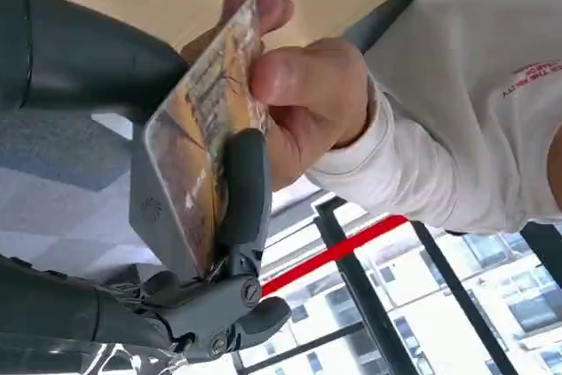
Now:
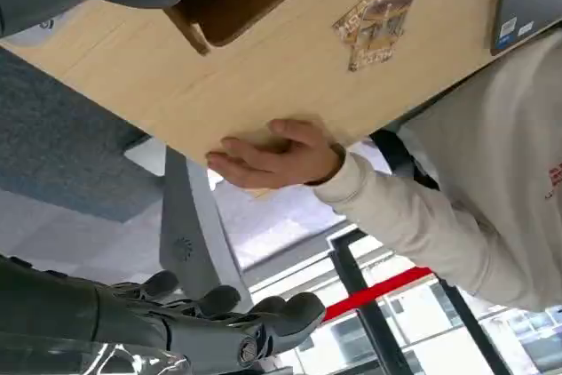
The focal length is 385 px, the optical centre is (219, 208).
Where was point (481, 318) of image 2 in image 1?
[465, 279]
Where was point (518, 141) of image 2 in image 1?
[478, 67]
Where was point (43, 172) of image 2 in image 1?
[7, 138]
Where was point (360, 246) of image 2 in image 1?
[345, 214]
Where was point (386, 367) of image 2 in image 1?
[371, 330]
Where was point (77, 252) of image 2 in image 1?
[56, 225]
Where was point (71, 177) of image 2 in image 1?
[39, 143]
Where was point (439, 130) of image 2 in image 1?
[398, 60]
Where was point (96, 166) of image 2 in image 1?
[64, 131]
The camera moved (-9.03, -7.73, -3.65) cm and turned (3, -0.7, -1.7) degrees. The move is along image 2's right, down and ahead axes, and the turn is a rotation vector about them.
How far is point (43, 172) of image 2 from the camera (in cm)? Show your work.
Same point in image 1: (7, 138)
Lens distortion: small
With the camera's turn undone = (7, 138) rotated by (-3, 0.7, 1.7) degrees = (17, 153)
Parallax in x = 17 - 43 = -26 px
Pixels from centre = 17 - 219 = -202 px
Depth = (focal length × move right - pixels from centre × move ahead) / parallax = (385 × (-9.03) - (-202) × (-3.65)) / (-26) = (-3476.55 - 737.3) / (-26) = -4213.85 / (-26) = 162.1 cm
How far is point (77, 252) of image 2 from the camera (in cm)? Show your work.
Same point in image 1: (56, 225)
Lens distortion: small
With the camera's turn undone = (56, 225) rotated by (-3, 0.7, 1.7) degrees = (60, 240)
Parallax in x = 60 - 77 = -17 px
Pixels from centre = 60 - 219 = -159 px
Depth = (focal length × move right - pixels from centre × move ahead) / parallax = (385 × (-9.03) - (-159) × (-3.65)) / (-17) = (-3476.55 - 580.35) / (-17) = -4056.9 / (-17) = 238.6 cm
